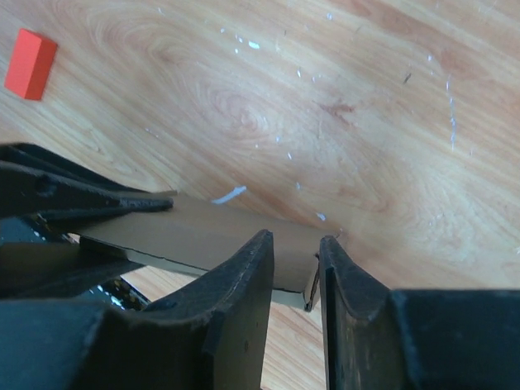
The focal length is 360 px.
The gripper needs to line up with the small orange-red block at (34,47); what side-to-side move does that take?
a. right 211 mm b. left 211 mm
b
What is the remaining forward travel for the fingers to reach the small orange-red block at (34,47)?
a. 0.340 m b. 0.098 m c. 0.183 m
c
